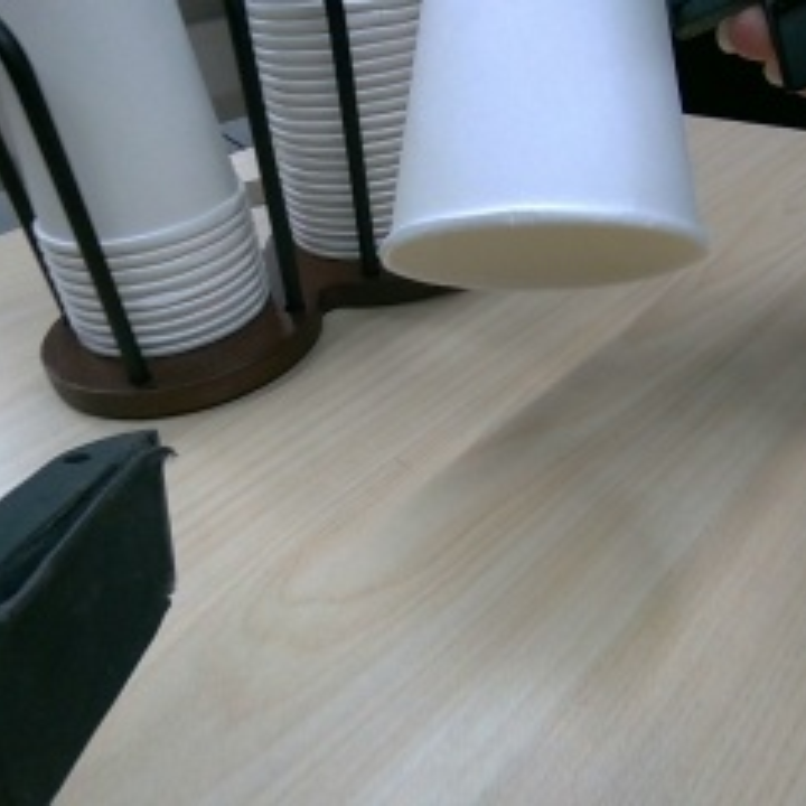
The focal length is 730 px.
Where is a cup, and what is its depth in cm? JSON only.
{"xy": [545, 203], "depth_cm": 15.0}
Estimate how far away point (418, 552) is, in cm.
19.3
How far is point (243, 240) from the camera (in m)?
0.26
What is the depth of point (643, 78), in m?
0.16
